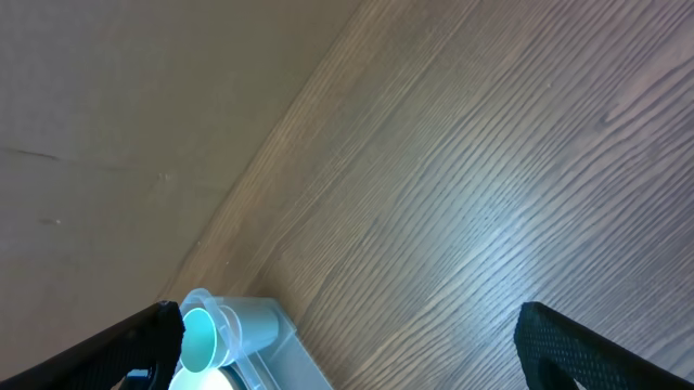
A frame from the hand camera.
> How far does the camera sit from the spot at column 604, row 114?
A. 35.4 cm
B. 90.0 cm
C. 56.4 cm
A
> What's the camera depth reading for the spot at column 622, row 212?
A. 33.4 cm
B. 7.0 cm
C. 15.3 cm
D. 72.9 cm
A
> the depth at the spot at column 650, row 306?
A. 18.6 cm
B. 11.0 cm
C. 31.4 cm
C
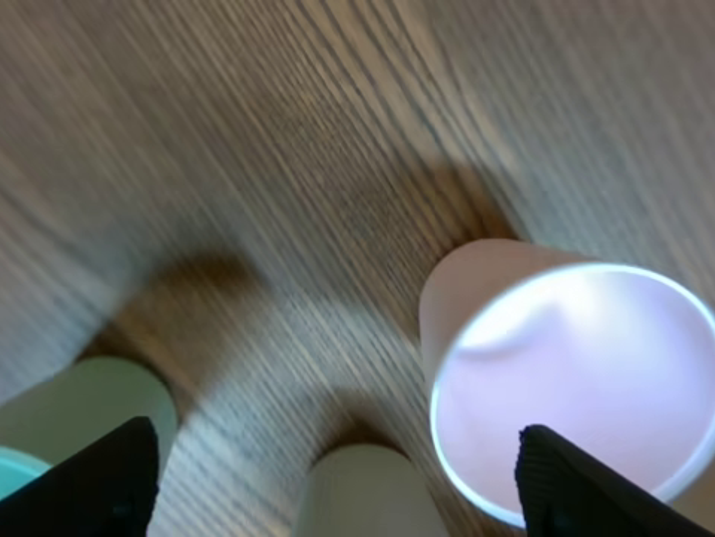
> How far does the camera sit from the spot at column 122, row 218?
A. 12.5 cm
B. 19.2 cm
B
> What's the camera depth reading for the spot at column 273, row 390?
A. 10.7 cm
B. 21.3 cm
B
> the depth at the spot at column 395, row 333?
A. 20.9 cm
B. 41.8 cm
C. 166.9 cm
D. 83.5 cm
A
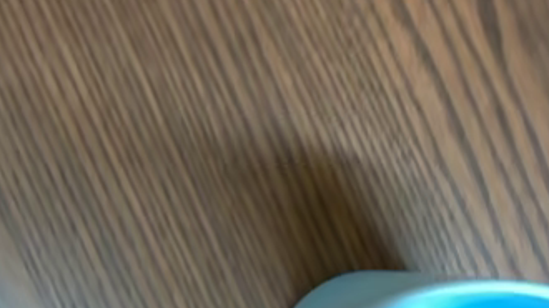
> How far does the camera sit from the spot at column 137, row 9?
A. 16.0 cm
B. 5.5 cm
C. 9.4 cm
D. 27.2 cm
A
> What's the camera depth reading for the spot at column 331, row 29?
A. 16.7 cm
B. 7.6 cm
C. 1.6 cm
D. 3.5 cm
A
> the depth at the spot at column 262, row 240?
A. 16.1 cm
B. 11.2 cm
A
